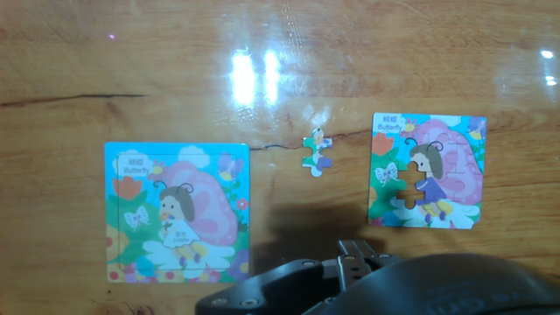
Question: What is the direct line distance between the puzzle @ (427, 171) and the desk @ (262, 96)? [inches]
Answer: 7.6 inches

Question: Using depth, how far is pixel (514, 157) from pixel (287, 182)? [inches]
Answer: 9.7 inches

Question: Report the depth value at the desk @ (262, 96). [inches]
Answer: 16.4 inches

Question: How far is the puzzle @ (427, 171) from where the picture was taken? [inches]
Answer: 16.7 inches

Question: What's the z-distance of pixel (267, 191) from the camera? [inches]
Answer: 16.6 inches

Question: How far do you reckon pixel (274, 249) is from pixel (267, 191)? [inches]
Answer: 2.5 inches

